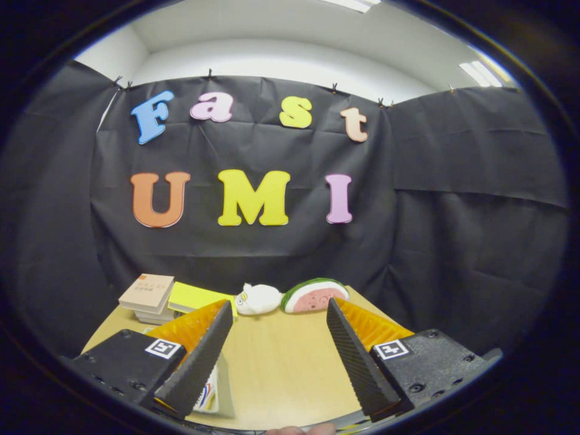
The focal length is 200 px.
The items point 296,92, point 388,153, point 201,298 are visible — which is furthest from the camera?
point 388,153

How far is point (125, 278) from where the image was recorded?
0.730m

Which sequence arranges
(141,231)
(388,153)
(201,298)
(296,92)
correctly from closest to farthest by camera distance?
(201,298) < (141,231) < (296,92) < (388,153)

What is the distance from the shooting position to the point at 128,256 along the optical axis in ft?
2.421

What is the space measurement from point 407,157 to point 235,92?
1165 millimetres

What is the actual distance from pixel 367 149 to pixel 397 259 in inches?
33.78

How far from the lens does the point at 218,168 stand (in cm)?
86.8

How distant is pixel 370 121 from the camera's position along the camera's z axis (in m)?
1.112

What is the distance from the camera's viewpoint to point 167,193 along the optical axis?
2.636ft

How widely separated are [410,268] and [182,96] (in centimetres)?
184.0

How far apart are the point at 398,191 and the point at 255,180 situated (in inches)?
36.98

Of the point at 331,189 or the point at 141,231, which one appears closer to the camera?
the point at 141,231

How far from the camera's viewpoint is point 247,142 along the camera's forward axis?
89.6 centimetres

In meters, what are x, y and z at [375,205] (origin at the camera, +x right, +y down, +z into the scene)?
(0.538, -0.087, 1.143)

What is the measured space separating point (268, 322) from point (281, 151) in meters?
0.900

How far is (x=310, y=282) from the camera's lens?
2.491ft

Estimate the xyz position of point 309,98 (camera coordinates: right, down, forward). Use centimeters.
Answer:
(12.9, -84.4, 97.7)

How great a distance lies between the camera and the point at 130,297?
0.446 meters

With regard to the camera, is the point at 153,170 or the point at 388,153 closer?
the point at 153,170

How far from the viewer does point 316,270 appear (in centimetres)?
104.5

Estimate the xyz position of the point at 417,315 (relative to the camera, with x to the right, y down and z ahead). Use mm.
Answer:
(849, 725, 909)

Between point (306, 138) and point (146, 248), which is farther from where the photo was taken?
point (306, 138)

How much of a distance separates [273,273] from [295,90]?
1.230 meters
